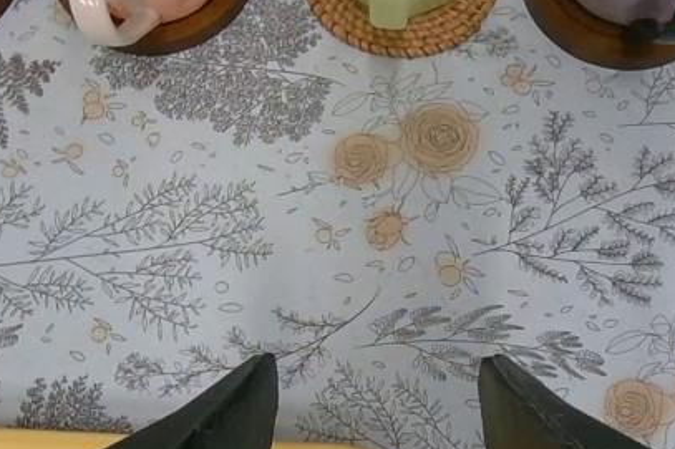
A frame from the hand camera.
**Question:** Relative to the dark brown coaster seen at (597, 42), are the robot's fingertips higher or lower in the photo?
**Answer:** Lower.

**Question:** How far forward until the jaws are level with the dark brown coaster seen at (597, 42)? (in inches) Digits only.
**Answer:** 8.8

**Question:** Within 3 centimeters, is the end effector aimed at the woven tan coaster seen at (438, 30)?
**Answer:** Nope.

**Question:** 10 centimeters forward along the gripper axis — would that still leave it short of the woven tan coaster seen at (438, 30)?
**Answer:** Yep.

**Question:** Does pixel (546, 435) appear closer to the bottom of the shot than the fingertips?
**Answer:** Yep.

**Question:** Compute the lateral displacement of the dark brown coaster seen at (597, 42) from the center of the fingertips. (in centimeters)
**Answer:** 10.9 to the right

